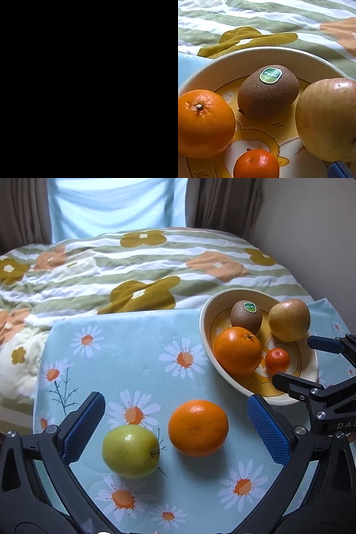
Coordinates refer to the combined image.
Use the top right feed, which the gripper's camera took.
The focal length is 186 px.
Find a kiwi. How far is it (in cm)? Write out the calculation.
Pixel: (267, 91)
Edges: (240, 111), (293, 73)
Apparent size = √((293 − 240)² + (111 − 73)²) = 65 px
True size ≈ 6.2 cm
Depth = focal length × true size ÷ apparent size = 186 × 6.2 ÷ 65 = 17.7 cm
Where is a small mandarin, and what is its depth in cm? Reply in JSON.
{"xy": [257, 170], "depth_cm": 12.8}
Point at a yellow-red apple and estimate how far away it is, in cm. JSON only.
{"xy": [338, 118], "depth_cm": 10.9}
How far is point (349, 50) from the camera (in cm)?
48.3
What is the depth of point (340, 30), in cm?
55.8
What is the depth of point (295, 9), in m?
0.643
